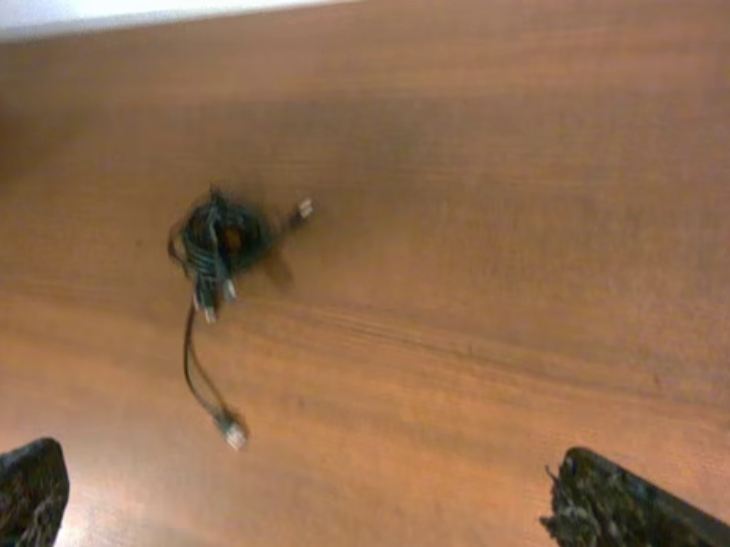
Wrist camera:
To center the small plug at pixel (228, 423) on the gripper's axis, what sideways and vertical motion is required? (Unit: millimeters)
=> 78mm left / 224mm down.
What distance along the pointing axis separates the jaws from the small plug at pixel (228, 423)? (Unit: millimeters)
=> Around 279mm.
